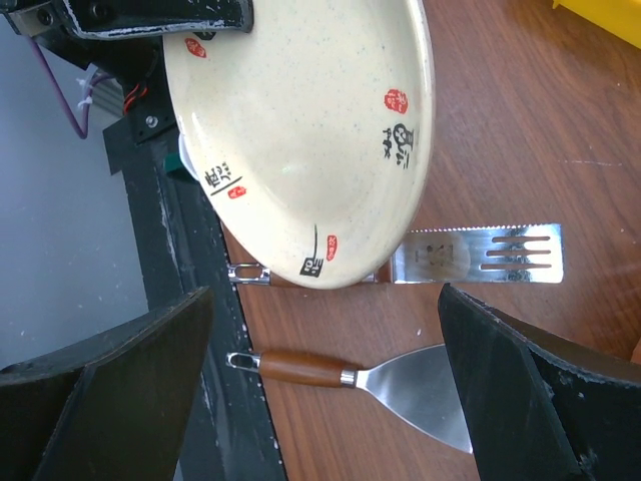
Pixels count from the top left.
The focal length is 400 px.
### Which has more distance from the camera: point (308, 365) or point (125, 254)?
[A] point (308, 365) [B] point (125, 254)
B

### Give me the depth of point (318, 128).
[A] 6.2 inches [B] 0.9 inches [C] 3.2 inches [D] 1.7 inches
A

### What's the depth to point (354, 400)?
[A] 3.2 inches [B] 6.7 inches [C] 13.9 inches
C

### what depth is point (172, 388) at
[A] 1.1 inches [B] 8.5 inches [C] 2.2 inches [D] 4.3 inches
D

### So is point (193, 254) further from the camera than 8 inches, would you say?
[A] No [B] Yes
B

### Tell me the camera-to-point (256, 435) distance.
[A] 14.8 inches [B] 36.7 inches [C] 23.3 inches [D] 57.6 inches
A

